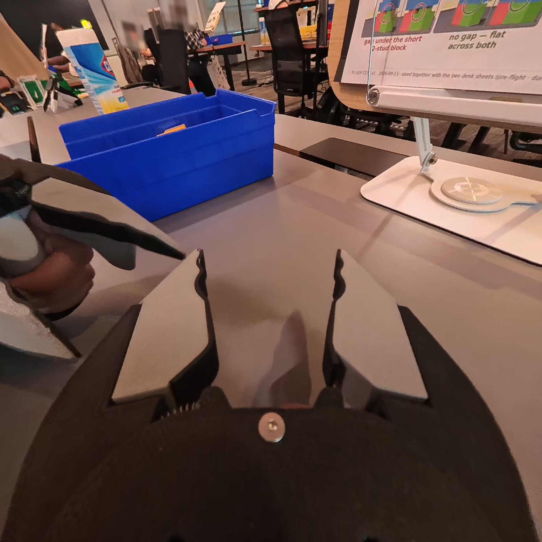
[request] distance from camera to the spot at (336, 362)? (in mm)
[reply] 70
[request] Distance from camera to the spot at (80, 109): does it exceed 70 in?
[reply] No.
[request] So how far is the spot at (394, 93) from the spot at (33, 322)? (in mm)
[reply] 291
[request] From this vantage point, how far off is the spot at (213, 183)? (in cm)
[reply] 34.1
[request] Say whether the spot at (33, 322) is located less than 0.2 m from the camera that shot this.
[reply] Yes.
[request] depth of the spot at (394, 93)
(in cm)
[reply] 19.9
